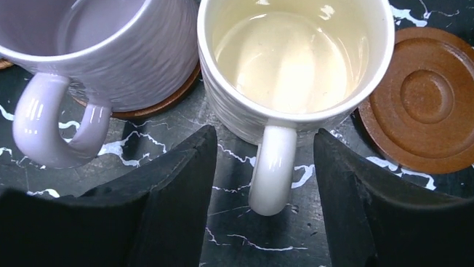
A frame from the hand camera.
(1) Gust hitting the lilac mug on its centre-facing side: would it move right or left in the photo?
Solution: Left.
(2) Would you agree or disagree with calling it a mistake to say the lilac mug is right of the gripper from the camera's view?
Solution: Agree.
